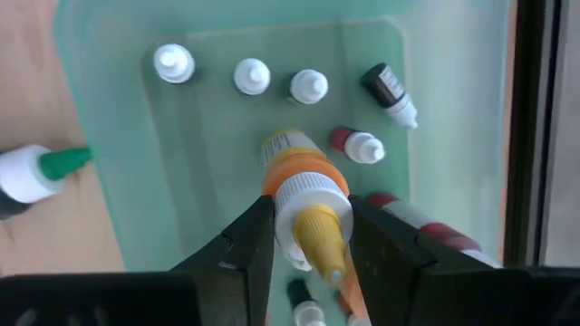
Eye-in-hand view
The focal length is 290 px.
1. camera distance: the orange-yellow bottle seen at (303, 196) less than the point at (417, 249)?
no
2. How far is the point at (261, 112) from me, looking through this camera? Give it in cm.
~18.6 cm
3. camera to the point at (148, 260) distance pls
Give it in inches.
~7.5 in
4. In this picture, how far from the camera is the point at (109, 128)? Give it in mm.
~170 mm
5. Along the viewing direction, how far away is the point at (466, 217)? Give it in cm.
~23.5 cm
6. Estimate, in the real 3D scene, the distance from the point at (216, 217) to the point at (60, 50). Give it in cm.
~12.8 cm
